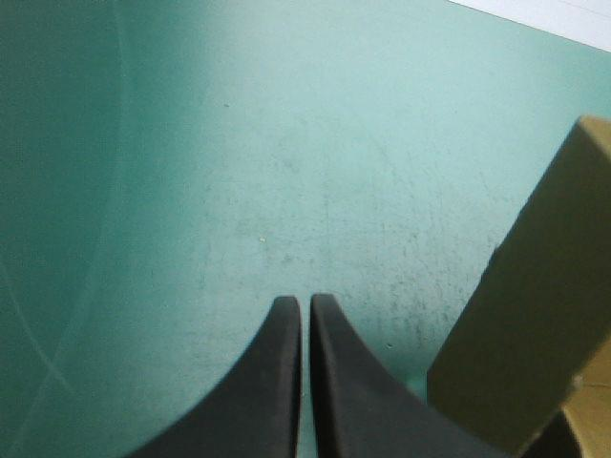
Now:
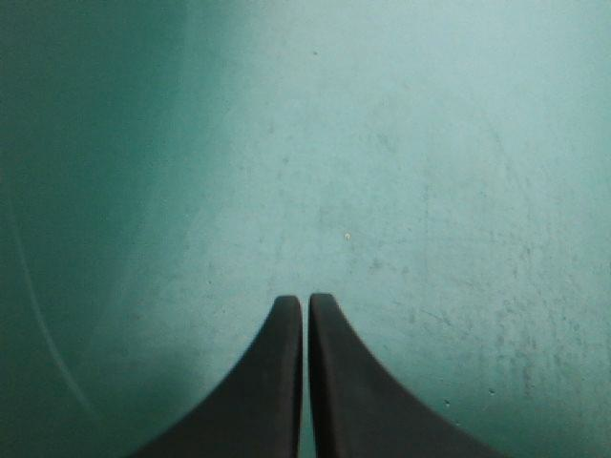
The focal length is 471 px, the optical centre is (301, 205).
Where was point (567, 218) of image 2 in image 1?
[447, 206]
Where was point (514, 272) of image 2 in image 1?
[403, 253]
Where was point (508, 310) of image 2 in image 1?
[400, 282]
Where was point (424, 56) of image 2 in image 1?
[317, 97]
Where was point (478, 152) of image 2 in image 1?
[368, 164]
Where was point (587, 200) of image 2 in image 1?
[464, 191]
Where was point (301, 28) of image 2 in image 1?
[213, 88]
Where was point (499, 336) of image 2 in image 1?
[394, 302]
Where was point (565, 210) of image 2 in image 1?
[445, 201]
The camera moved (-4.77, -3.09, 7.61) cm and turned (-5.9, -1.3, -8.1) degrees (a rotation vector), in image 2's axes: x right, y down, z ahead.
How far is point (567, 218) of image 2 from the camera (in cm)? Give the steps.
Same point in image 1: (447, 206)
Lens distortion: small
With the camera's turn undone = (447, 206) rotated by (5.9, 1.3, 8.1) degrees = (461, 179)
Shift in x = 461 - 567 = -106 px
Pixels from centre = 461 - 301 = 160 px
Depth = (focal length * move right - pixels from centre * move ahead) / shift = (471 * (-4.77) - 160 * 7.61) / (-106) = (-2246.67 - 1217.6) / (-106) = -3464.27 / (-106) = 32.7 cm
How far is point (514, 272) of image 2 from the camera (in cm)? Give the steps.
Same point in image 1: (403, 253)
Lens distortion: small
With the camera's turn undone = (403, 253) rotated by (5.9, 1.3, 8.1) degrees = (409, 219)
Shift in x = 409 - 514 = -105 px
Pixels from centre = 409 - 301 = 108 px
Depth = (focal length * move right - pixels from centre * move ahead) / shift = (471 * (-4.77) - 108 * 7.61) / (-105) = (-2246.67 - 821.88) / (-105) = -3068.55 / (-105) = 29.2 cm
